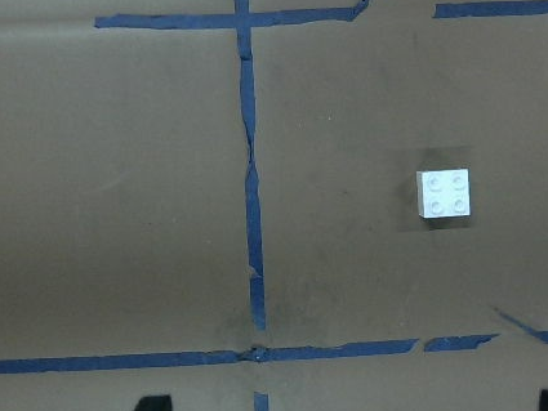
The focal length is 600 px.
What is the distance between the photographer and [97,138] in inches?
16.72

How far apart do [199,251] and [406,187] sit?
154mm

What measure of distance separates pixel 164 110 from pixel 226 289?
133 millimetres

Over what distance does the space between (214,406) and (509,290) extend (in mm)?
228

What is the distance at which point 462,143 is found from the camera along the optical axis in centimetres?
41.9

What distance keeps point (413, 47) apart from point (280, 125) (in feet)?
0.356

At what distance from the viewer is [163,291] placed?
432 mm

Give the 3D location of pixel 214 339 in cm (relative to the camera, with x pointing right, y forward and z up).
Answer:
(-4.2, 43.4, -9.6)

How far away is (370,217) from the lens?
42.4cm

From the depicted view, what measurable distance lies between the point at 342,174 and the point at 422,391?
0.168m

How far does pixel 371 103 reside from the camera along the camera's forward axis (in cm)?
41.8

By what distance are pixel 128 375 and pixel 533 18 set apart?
1.256 ft

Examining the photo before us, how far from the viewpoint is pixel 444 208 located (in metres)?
0.402

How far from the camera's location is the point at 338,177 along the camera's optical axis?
0.423 meters

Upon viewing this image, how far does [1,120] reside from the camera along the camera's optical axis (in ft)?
1.396

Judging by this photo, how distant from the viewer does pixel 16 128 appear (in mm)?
426

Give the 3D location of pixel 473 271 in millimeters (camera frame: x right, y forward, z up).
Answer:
(144, 425, -47)

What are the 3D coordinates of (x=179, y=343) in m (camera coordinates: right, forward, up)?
(-0.067, 0.435, -0.098)
